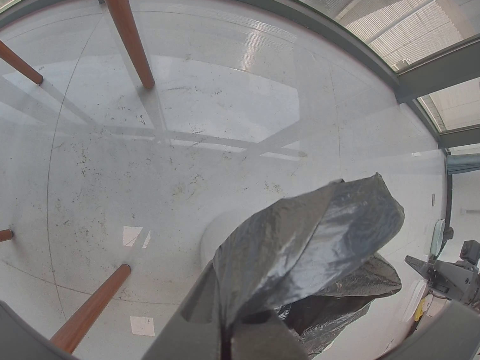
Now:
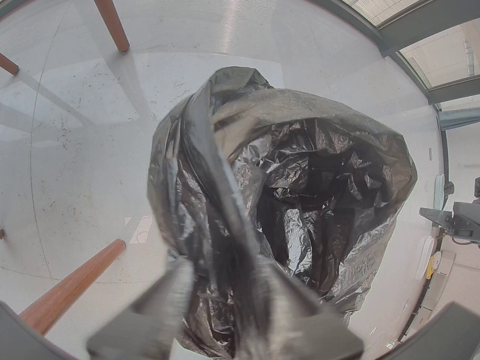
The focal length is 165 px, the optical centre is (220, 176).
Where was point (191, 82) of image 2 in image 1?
[207, 125]
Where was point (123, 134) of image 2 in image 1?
[139, 170]
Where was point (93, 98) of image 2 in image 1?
[112, 129]
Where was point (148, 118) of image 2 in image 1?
[163, 158]
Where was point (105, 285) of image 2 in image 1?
hidden
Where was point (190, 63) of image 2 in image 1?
[208, 105]
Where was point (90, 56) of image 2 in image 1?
[112, 83]
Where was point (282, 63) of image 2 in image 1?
[297, 109]
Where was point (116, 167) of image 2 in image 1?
[130, 200]
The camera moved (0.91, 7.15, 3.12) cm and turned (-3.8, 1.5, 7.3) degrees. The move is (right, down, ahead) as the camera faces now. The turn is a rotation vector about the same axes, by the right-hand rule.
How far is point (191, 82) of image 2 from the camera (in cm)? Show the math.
Match in image 1: (207, 125)
Lens distortion: too large to triangulate
Depth: about 33.4 cm
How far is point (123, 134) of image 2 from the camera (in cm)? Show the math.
Match in image 1: (139, 170)
Lens distortion: too large to triangulate
Depth: about 29.2 cm
